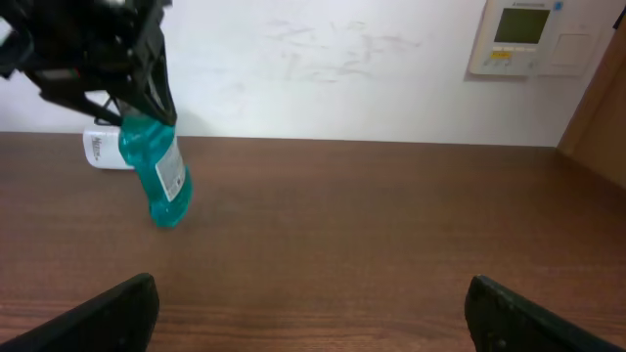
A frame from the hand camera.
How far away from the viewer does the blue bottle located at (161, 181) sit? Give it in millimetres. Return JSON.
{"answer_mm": 338}

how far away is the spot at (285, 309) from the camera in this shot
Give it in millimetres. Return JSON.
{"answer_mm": 289}

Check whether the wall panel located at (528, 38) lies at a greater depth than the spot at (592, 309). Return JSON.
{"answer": true}

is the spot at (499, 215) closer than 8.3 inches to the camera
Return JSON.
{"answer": false}

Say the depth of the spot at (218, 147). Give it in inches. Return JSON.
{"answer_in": 22.9}

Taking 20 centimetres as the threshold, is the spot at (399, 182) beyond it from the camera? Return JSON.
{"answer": true}

